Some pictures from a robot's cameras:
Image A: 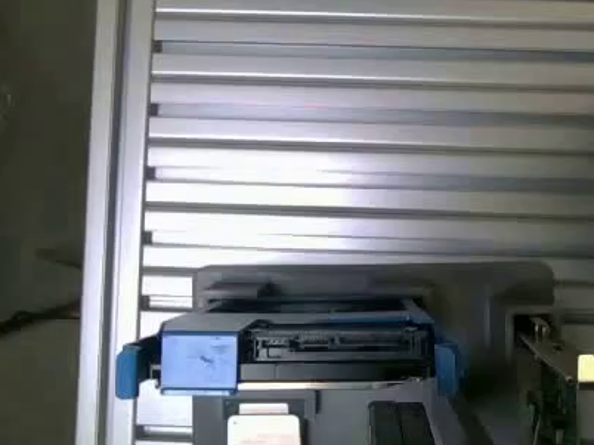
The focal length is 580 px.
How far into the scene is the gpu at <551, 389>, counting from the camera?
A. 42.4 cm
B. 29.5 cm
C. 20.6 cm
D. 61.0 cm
B
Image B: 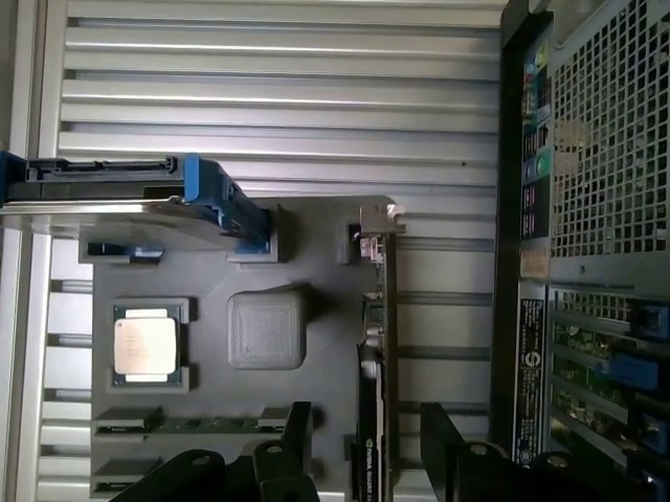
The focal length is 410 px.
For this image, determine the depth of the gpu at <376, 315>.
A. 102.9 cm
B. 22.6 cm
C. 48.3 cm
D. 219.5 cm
B
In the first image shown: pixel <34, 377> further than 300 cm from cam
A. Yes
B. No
B
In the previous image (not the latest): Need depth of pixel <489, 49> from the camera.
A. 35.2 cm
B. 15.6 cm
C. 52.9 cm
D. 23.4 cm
A
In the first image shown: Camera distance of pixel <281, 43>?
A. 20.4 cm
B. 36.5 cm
B
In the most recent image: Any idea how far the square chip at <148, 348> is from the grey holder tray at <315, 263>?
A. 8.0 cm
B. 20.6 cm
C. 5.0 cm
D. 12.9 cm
D
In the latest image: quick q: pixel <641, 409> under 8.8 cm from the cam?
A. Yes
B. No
B
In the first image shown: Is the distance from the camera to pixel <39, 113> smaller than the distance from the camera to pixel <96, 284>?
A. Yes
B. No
B
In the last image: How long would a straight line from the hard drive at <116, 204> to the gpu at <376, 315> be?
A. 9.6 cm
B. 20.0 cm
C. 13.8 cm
C
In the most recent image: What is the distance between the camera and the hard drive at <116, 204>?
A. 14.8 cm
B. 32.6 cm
A
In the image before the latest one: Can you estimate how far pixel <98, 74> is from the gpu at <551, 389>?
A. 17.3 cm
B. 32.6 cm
B
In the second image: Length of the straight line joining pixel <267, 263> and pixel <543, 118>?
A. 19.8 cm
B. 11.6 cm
A
